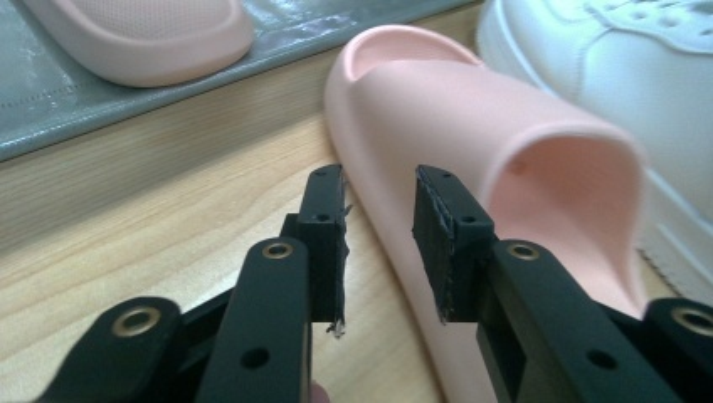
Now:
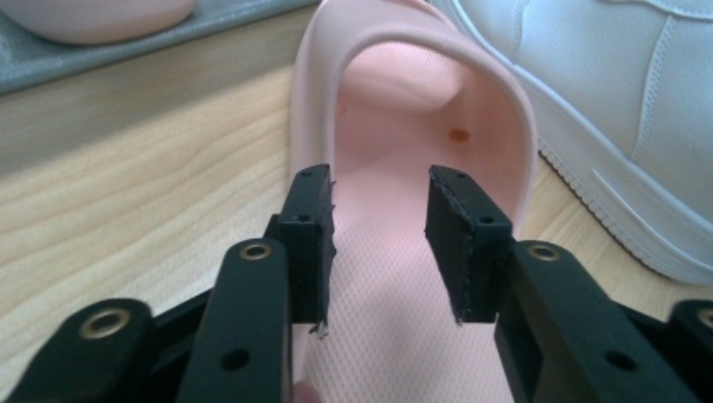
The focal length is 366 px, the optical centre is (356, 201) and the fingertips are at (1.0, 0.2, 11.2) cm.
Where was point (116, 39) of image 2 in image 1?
[177, 82]
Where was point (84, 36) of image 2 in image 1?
[148, 80]
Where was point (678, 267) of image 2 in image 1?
out of view
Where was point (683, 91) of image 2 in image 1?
out of view
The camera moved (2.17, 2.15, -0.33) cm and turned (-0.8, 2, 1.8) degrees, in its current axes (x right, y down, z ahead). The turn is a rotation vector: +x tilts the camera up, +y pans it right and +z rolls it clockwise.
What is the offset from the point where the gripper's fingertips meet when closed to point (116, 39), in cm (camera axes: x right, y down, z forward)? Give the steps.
Same point in image 1: (177, 82)
Lens distortion: small
Without the rotation = (177, 82) rotated by (0.8, -2, -1.8) degrees = (156, 80)
Disparity in y = 80 - 39 = 41 px
Pixels from centre = 80 - 201 = -121 px
Depth = (focal length * move down - pixels from centre * move ahead) / disparity = (366 * 2.15 - (-121) * (-0.33)) / 41 = (786.9 - 39.93) / 41 = 746.97 / 41 = 18.2 cm
Right of the camera ≈ -12.1 cm
Down from the camera ≈ -8.2 cm
From the fingertips = (right, down, depth) - fingertips = (-12.1, -8.2, 18.2) - (1.0, 0.2, 11.2) = (-13.1, -8.4, 7.0) cm
Would the fingertips close on that exact spot? no
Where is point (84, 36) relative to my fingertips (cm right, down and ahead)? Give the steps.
Same point in image 1: (148, 80)
Lens distortion: small
Without the rotation = (148, 80) rotated by (0.8, -2, -1.8) degrees = (126, 79)
Disparity in y = 79 - 36 = 43 px
Pixels from centre = 79 - 201 = -122 px
Depth = (focal length * move down - pixels from centre * move ahead) / disparity = (366 * 2.15 - (-122) * (-0.33)) / 43 = (786.9 - 40.26) / 43 = 746.64 / 43 = 17.4 cm
Right of the camera ≈ -13.1 cm
Down from the camera ≈ -8.0 cm
From the fingertips = (right, down, depth) - fingertips = (-13.1, -8.0, 17.4) - (1.0, 0.2, 11.2) = (-14.1, -8.2, 6.2) cm
Would the fingertips close on that exact spot? no
